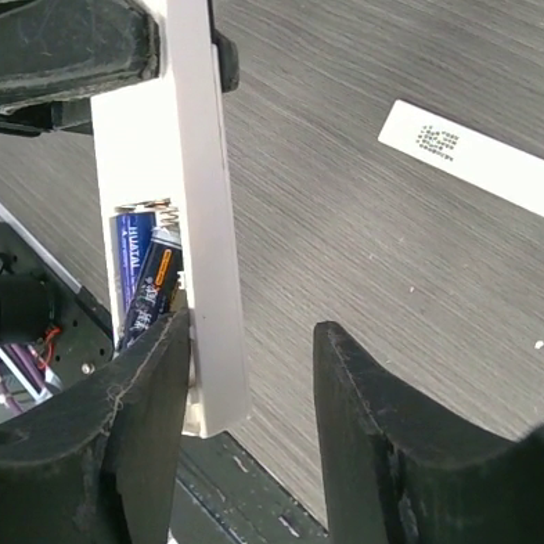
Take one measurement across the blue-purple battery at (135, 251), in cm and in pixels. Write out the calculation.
Physical size: about 2.0 cm
Edges: (135, 212), (135, 291)
Size in the image = 291 - 212 = 79 px
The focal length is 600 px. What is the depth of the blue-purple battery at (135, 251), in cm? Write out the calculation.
Depth = focal length * physical size / size in the image = 600 * 2.0 / 79 = 15.2 cm
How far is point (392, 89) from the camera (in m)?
0.39
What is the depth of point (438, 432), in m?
0.08
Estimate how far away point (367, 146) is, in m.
0.40
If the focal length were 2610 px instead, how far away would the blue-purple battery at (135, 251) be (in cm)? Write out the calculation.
Depth = focal length * physical size / size in the image = 2610 * 2.0 / 79 = 66.1 cm
